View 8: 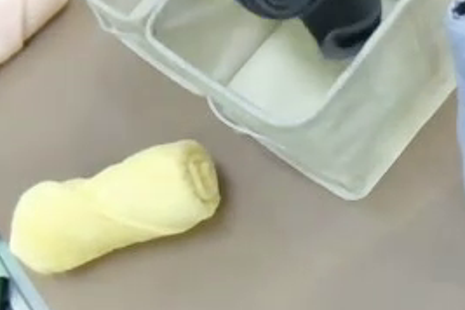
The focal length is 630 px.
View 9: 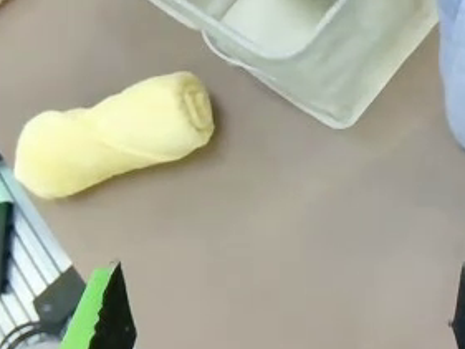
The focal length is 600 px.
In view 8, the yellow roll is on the left.
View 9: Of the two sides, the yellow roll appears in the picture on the left.
